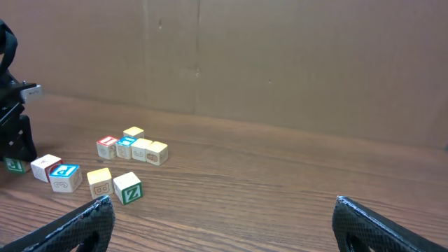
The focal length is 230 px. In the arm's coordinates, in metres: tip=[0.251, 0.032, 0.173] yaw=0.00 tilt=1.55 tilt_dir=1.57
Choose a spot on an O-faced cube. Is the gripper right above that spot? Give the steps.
O-faced cube: at (66, 177)
Where the gripper would land: below the picture
Gap right in the picture ≈ -0.217 m
Gap up in the picture ≈ 0.191 m
Picture right, in the arm's axes = (cos(yaw), sin(yaw)) = (cos(0.00), sin(0.00)) = (1.000, 0.000)
Picture up, in the arm's axes = (-sin(yaw), cos(yaw)) = (0.000, 1.000)
Move = gap right × picture right + gap up × picture up = -0.217 × (1.000, 0.000) + 0.191 × (0.000, 1.000) = (-0.217, 0.191) m
Goal = tip + move = (0.251, 0.032) + (-0.217, 0.191) = (0.034, 0.223) m
Distance to move = √((-0.217)² + 0.191²) = 0.289 m
Lined up (within 0.02 m)? 0.289 ≥ 0.02, so no
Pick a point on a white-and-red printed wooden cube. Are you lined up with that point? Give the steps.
White-and-red printed wooden cube: at (106, 147)
Where the gripper would land: below the picture
Gap right in the picture ≈ -0.201 m
Gap up in the picture ≈ 0.283 m
Picture right, in the arm's axes = (cos(yaw), sin(yaw)) = (cos(0.00), sin(0.00)) = (1.000, 0.000)
Picture up, in the arm's axes = (-sin(yaw), cos(yaw)) = (0.000, 1.000)
Move = gap right × picture right + gap up × picture up = -0.201 × (1.000, 0.000) + 0.283 × (0.000, 1.000) = (-0.201, 0.283) m
Goal = tip + move = (0.251, 0.032) + (-0.201, 0.283) = (0.050, 0.315) m
Distance to move = √((-0.201)² + 0.283²) = 0.347 m
Lined up (within 0.02 m)? 0.347 ≥ 0.02, so no
